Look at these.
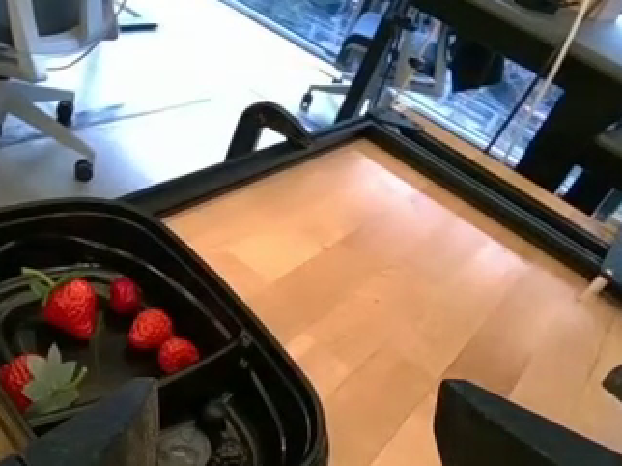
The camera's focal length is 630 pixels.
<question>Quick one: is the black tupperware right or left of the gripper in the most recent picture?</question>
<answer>left</answer>
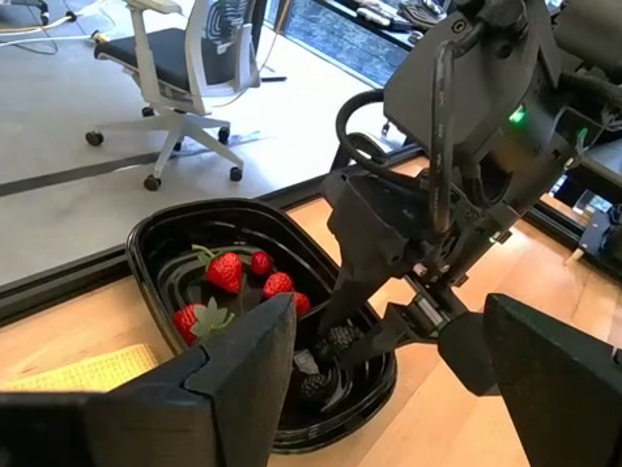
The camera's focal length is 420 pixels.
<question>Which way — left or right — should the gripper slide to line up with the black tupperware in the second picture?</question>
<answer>left</answer>
